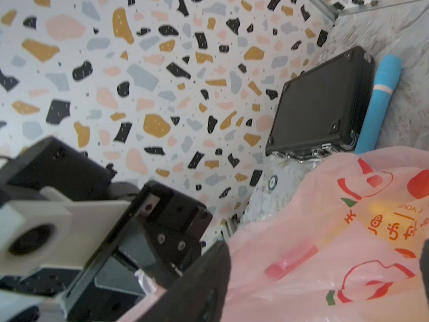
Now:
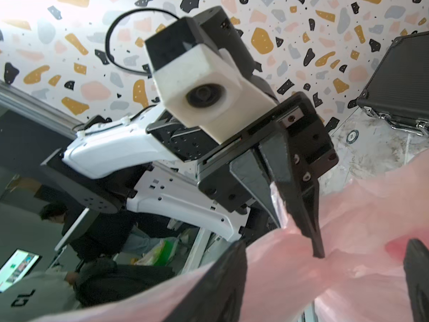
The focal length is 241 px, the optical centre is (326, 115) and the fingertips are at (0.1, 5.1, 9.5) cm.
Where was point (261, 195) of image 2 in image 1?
[133, 287]
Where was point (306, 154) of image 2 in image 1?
[178, 227]
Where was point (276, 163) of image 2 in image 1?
[140, 253]
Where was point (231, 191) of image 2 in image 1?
[110, 303]
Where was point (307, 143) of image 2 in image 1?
[173, 218]
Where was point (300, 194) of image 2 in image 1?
[165, 265]
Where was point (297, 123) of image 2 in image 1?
[157, 207]
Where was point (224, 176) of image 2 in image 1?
[94, 293]
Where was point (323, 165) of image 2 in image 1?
[198, 227]
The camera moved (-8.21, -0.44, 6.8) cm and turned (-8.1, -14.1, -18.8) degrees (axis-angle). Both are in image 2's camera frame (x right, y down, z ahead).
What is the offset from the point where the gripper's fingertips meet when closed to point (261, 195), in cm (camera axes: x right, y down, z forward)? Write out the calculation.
Same point in image 1: (133, 287)
Lens distortion: small
Corrected for the turn = (133, 287) rotated by (8.1, 14.1, 18.8) degrees = (194, 173)
Shift in x = 194 - 261 = -67 px
Pixels from centre = 194 - 326 = -132 px
Depth = (focal length · move right - pixels from centre · move ahead) / shift = (241 · (-8.21) - (-132) · 6.8) / (-67) = (-1978.61 - (-897.6)) / (-67) = -1081.01 / (-67) = 16.1 cm
Right of the camera ≈ -4.3 cm
Down from the camera ≈ 5.0 cm
From the fingertips = (right, down, depth) - fingertips = (-4.3, 5.0, 16.1) - (0.1, 5.1, 9.5) = (-4.4, -0.1, 6.6) cm
Is that point where the fingertips would close? no
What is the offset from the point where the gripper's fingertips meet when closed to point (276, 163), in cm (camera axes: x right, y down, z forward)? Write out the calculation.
Same point in image 1: (140, 253)
Lens distortion: small
Corrected for the turn = (140, 253) rotated by (8.1, 14.1, 18.8) degrees = (205, 150)
Shift in x = 205 - 276 = -71 px
Pixels from centre = 205 - 326 = -121 px
Depth = (focal length · move right - pixels from centre · move ahead) / shift = (241 · (-8.21) - (-121) · 6.8) / (-71) = (-1978.61 - (-822.8)) / (-71) = -1155.81 / (-71) = 16.3 cm
Right of the camera ≈ -3.4 cm
Down from the camera ≈ 3.0 cm
From the fingertips = (right, down, depth) - fingertips = (-3.4, 3.0, 16.3) - (0.1, 5.1, 9.5) = (-3.5, -2.1, 6.8) cm
Is that point where the fingertips would close? no
